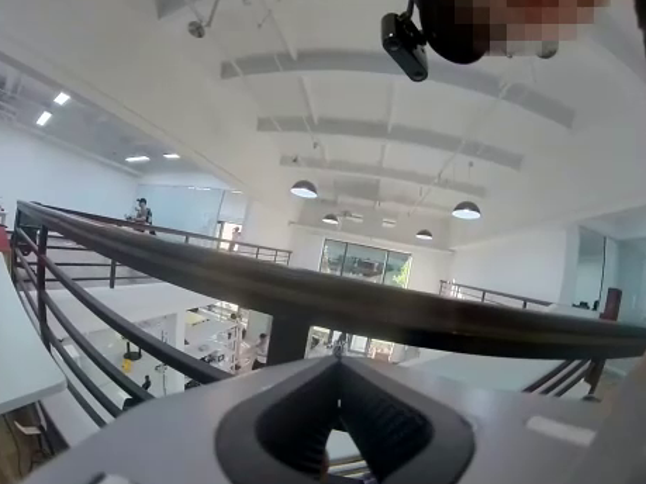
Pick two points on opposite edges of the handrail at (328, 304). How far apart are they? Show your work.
True span: about 6.5 cm
Opposite edges: (324, 325), (334, 276)
Apparent span = sqrt((334 - 324)^2 + (325 - 276)^2) = 50 px
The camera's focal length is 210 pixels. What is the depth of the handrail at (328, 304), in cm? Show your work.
Distance from the camera = focal length * true span / apparent span = 210 * 6.5 / 50 = 27.3 cm
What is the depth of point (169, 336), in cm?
284.1
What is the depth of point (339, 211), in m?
6.797
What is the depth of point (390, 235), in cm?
649.3
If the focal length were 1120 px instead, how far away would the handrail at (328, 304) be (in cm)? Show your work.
Distance from the camera = focal length * true span / apparent span = 1120 * 6.5 / 50 = 145.6 cm
